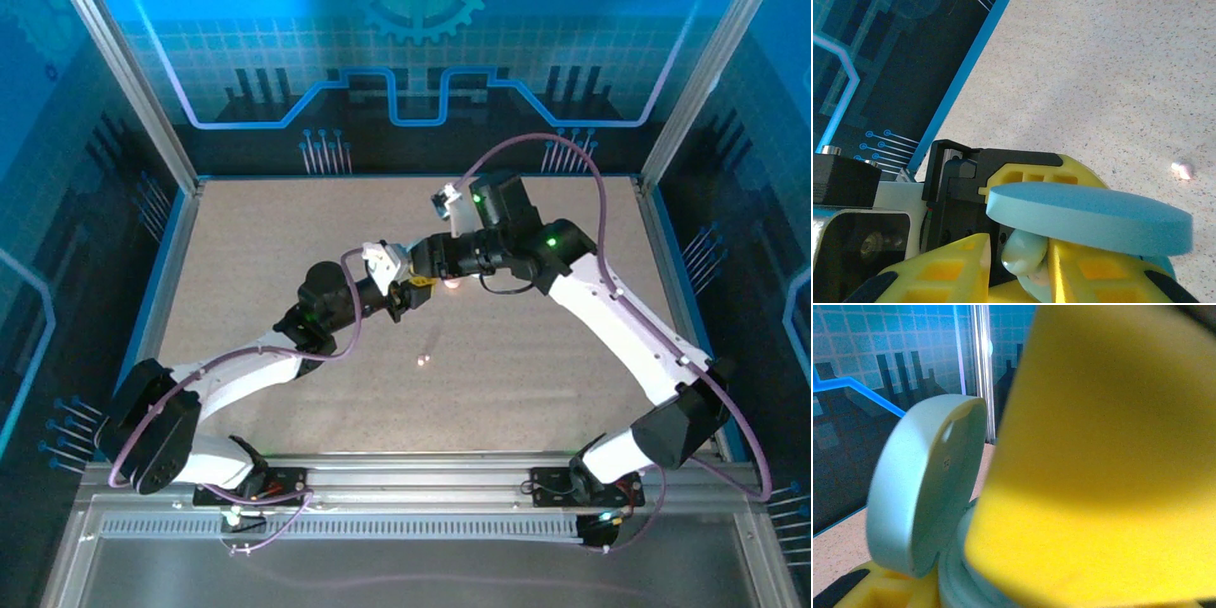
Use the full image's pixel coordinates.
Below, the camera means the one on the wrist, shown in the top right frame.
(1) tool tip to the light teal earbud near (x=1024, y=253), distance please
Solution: About 9 millimeters from the light teal earbud near (x=1024, y=253).
